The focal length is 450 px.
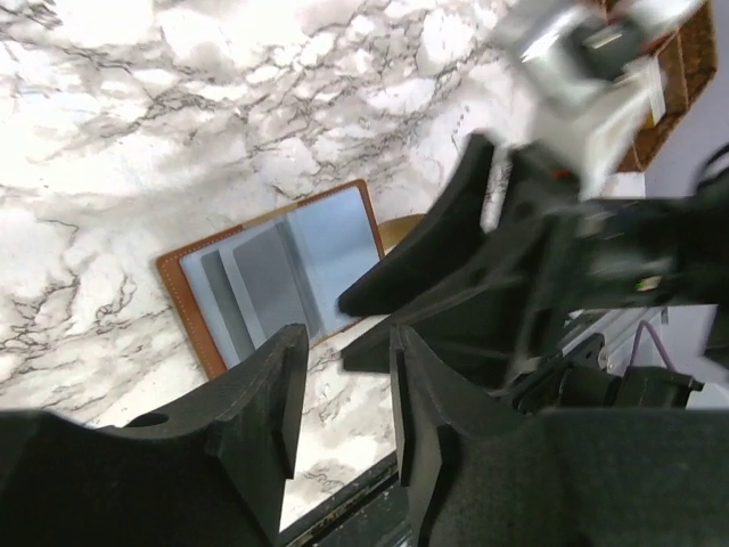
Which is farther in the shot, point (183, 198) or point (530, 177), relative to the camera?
point (183, 198)

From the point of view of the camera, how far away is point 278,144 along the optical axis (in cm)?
30.1

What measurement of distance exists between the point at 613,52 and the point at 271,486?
16.8 centimetres

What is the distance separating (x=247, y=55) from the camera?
282 mm

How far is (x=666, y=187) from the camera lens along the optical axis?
0.654m

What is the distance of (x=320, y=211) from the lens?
0.315m

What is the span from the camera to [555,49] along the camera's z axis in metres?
0.146

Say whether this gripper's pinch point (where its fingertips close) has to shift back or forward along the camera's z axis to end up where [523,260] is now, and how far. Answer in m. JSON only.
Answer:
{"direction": "forward", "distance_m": 0.022}

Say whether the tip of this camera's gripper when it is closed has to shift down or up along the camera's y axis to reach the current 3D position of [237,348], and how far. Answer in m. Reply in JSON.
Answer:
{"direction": "down", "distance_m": 0.025}

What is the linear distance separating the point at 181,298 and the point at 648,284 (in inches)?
9.72

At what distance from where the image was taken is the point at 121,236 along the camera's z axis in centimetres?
24.9

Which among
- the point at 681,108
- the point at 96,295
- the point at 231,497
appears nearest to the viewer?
the point at 231,497

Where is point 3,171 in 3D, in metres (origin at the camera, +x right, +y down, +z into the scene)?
(-0.178, -0.052, 0.215)

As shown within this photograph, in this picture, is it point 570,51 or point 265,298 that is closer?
point 570,51

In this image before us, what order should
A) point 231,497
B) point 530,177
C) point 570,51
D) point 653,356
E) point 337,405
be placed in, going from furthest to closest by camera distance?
point 653,356 > point 337,405 > point 530,177 > point 570,51 > point 231,497

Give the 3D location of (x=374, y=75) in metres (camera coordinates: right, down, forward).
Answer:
(0.004, -0.157, 0.343)

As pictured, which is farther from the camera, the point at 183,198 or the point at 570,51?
the point at 183,198

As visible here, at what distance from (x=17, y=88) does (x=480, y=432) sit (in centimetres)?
26.7

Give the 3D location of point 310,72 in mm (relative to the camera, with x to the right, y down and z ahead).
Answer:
(-40, -144, 310)

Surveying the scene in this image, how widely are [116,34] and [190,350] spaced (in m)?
0.183

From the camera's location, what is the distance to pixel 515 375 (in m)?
0.205

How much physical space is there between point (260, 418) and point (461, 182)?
165 millimetres

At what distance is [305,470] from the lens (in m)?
0.342

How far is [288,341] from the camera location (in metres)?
0.125

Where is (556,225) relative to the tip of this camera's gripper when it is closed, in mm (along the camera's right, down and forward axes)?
(73, -38, 9)

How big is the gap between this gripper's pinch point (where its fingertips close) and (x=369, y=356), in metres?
0.062

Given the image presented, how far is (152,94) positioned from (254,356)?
20.9 cm
